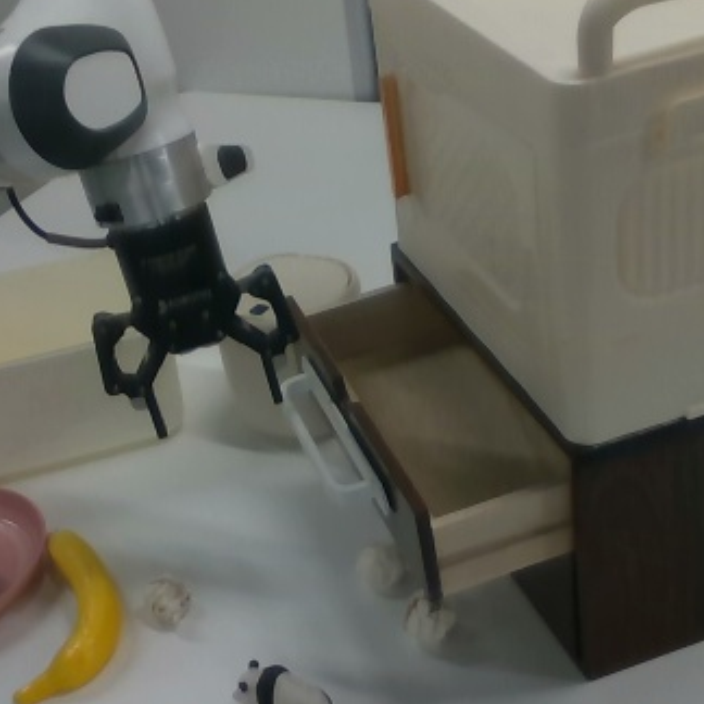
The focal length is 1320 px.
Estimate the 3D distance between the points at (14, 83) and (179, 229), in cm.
17.2
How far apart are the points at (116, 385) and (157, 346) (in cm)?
4.4
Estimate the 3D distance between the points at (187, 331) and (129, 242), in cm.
8.5
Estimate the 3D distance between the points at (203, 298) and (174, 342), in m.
0.039
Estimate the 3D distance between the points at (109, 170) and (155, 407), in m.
0.188
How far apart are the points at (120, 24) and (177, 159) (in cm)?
9.7
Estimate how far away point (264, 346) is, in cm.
99.1
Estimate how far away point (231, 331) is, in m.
0.978
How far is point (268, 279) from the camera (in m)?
0.975
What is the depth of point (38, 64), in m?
0.802
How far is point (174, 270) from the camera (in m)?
0.936
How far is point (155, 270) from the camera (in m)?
0.935
